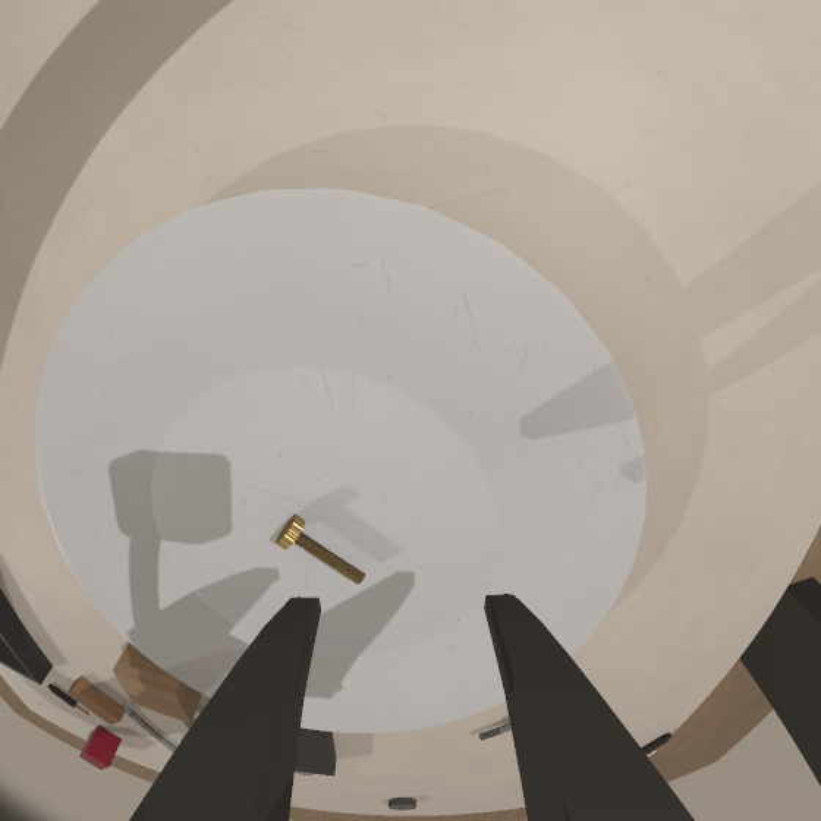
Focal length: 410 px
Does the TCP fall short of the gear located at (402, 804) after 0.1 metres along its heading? no
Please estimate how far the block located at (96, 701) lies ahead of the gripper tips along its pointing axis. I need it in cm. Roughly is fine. 4 centimetres
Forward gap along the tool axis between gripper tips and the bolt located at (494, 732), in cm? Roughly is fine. 4 centimetres
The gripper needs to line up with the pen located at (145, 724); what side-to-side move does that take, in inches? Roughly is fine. left 9 inches
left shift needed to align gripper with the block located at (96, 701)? yes
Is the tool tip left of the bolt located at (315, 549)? no
